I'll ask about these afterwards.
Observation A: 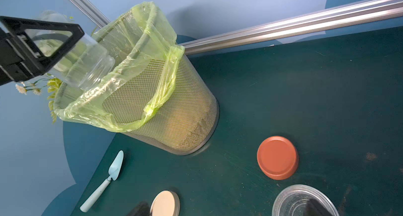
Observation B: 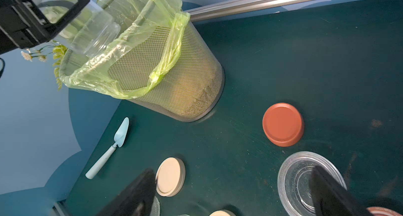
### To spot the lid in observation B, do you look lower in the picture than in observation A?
no

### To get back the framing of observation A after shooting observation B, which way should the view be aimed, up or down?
up

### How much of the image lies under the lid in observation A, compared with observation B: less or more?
less

